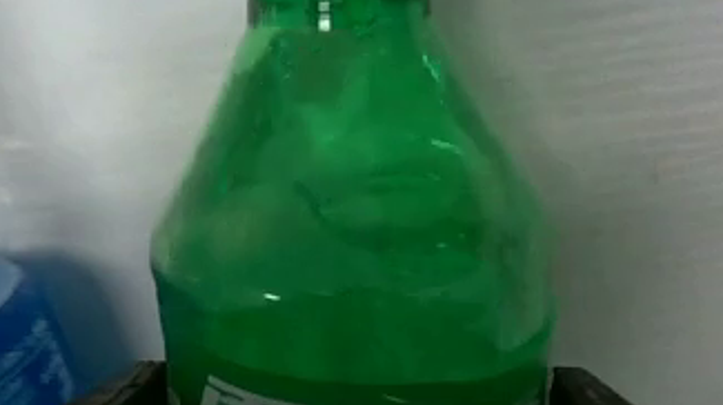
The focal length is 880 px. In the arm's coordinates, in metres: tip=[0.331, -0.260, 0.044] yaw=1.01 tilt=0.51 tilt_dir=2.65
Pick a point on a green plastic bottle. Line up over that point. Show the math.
Green plastic bottle: at (352, 245)
Where the gripper would land: (356, 384)
Error right in the image ≈ 0.003 m
Error up in the image ≈ 0.034 m
Image right, in the arm's axes = (cos(yaw), sin(yaw)) = (cos(1.01), sin(1.01)) = (0.532, 0.847)
Image up, in the arm's axes = (-sin(yaw), cos(yaw)) = (-0.847, 0.532)
Move = error right · image right + error up · image up = 0.003 · (0.532, 0.847) + 0.034 · (-0.847, 0.532) = (-0.027, 0.021) m
New position = tip + move = (0.331, -0.260) + (-0.027, 0.021) = (0.304, -0.239) m
Length of the move = √((-0.027)² + 0.021²) = 0.034 m
Lined up before moving (within 0.02 m)? 0.034 ≥ 0.02, so no
